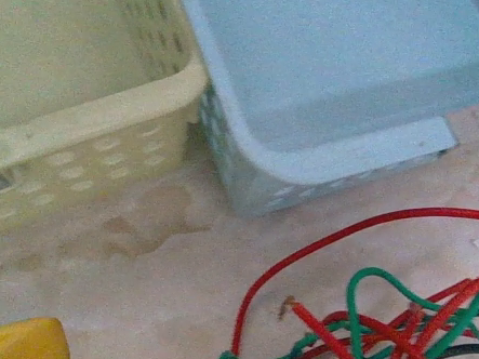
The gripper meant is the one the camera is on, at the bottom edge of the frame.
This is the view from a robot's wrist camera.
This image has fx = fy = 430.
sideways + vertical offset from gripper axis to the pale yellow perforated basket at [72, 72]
Left: 9.9 cm, up: 3.2 cm.

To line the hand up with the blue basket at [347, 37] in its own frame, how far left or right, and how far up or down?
Right: 3.9 cm, up: 4.3 cm.

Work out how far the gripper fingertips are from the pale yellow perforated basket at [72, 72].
17.2 cm.

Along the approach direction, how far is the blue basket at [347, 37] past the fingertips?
18.4 cm.

